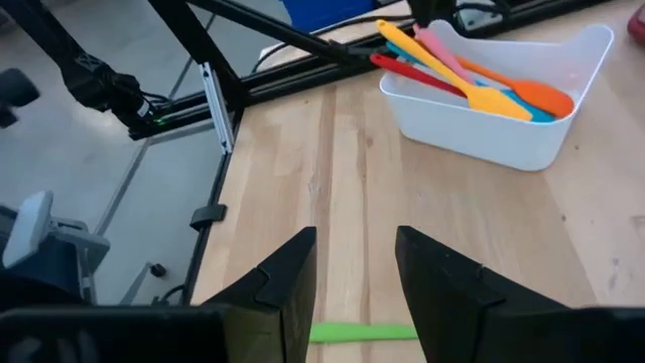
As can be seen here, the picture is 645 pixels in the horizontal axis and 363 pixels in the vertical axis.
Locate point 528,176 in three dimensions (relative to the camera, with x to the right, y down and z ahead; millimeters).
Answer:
(215, -8, 341)

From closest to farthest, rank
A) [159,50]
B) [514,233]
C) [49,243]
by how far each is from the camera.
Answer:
[514,233], [49,243], [159,50]

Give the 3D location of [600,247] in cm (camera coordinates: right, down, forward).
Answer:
(24.1, 5.5, 28.2)

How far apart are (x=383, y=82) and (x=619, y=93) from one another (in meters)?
0.258

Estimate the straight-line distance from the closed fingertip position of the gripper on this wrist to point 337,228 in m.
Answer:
0.286

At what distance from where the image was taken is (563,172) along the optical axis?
329 mm

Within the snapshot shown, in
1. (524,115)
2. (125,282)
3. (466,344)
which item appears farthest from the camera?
(125,282)

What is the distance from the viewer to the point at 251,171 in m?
0.511

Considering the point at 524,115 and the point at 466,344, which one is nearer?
the point at 466,344

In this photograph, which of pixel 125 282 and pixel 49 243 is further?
pixel 125 282

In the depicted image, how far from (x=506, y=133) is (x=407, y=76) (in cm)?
13.5

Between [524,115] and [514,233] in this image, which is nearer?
[514,233]

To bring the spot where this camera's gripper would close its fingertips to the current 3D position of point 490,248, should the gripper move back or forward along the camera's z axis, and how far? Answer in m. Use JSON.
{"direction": "forward", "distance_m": 0.207}

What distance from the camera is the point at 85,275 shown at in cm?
110.9

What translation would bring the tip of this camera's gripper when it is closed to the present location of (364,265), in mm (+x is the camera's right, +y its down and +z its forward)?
(33, 70, 244)

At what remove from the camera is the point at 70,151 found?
2.911m

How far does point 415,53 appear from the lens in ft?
1.265

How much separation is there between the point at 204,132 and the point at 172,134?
0.320 m

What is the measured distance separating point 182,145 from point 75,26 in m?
4.392

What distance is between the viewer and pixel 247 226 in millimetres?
449

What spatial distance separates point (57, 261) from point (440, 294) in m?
1.349

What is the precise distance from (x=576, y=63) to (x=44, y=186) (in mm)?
3499

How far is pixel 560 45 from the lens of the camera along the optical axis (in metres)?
0.341

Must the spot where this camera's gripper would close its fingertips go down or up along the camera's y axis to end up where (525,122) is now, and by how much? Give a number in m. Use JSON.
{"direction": "up", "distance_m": 0.073}

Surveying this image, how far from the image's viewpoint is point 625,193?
0.299m

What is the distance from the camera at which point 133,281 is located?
165.0 cm

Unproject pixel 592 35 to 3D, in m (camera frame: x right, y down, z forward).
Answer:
(0.263, -0.146, 0.317)
